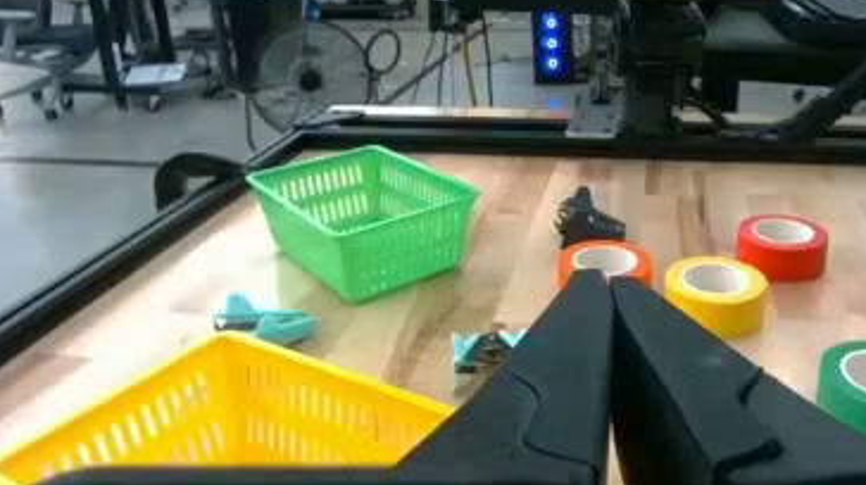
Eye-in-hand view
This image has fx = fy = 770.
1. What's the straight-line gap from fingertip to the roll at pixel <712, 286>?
39 cm
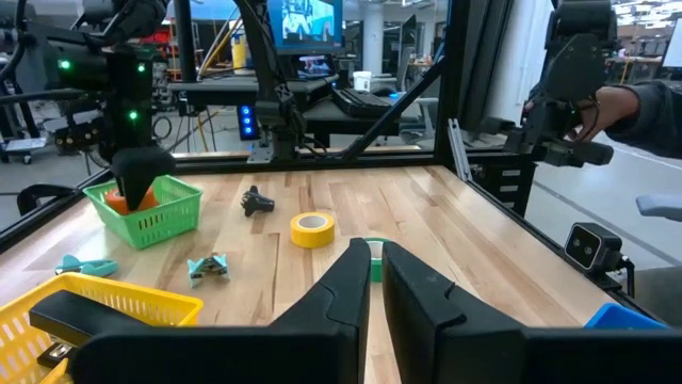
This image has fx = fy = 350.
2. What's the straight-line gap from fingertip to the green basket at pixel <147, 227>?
43 cm
